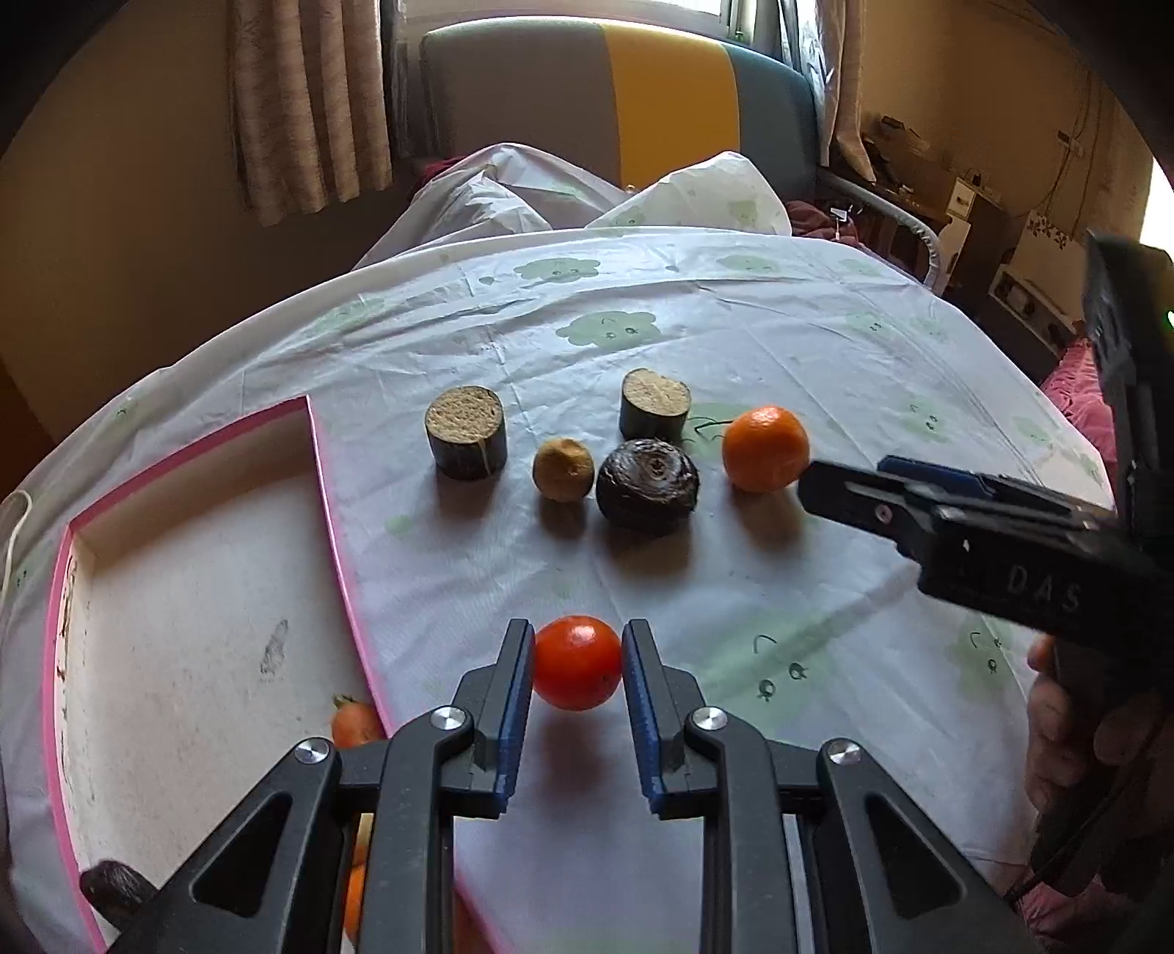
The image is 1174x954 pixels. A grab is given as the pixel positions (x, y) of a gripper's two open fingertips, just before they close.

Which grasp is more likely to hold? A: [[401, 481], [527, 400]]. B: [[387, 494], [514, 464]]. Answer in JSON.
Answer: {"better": "A", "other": "slips"}

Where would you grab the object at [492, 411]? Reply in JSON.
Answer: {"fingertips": [[409, 452], [528, 426]]}

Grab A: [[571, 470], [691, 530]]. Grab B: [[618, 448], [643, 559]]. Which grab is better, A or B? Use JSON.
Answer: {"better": "B", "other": "finger_hits_object"}

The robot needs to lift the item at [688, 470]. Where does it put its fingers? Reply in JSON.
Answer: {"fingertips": [[605, 447], [623, 561]]}

